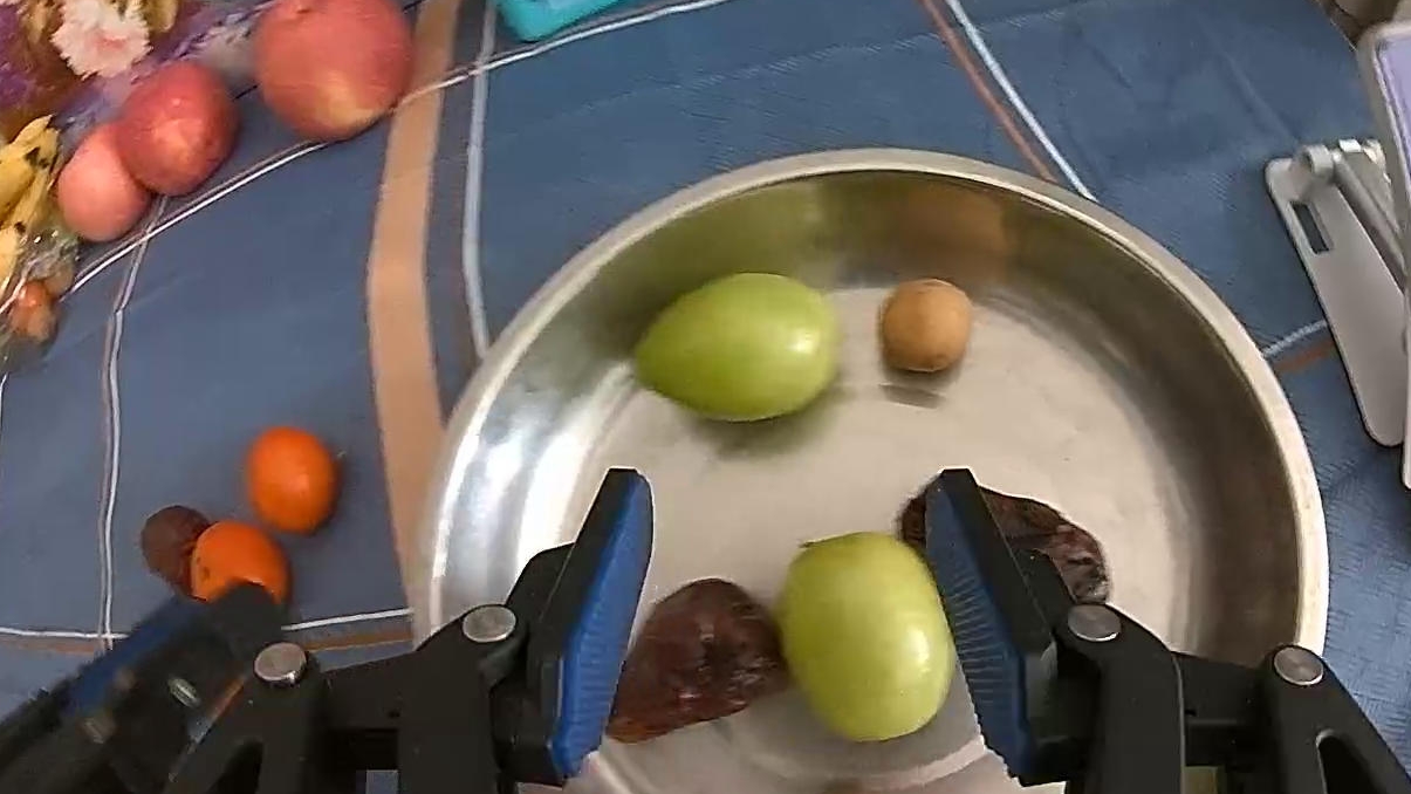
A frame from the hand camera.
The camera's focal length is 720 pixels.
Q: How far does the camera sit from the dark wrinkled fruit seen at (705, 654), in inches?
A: 5.8
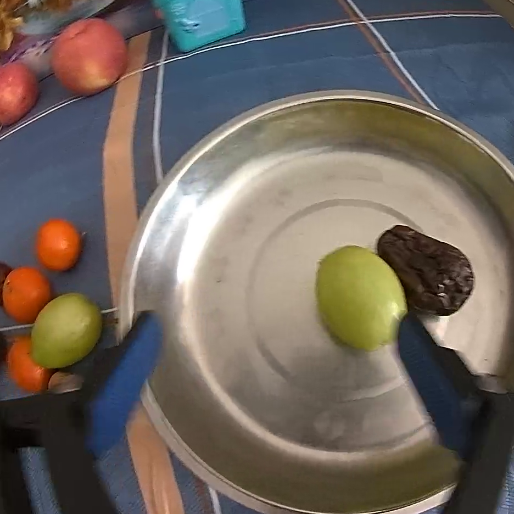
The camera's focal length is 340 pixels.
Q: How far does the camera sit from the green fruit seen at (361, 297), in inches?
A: 5.4
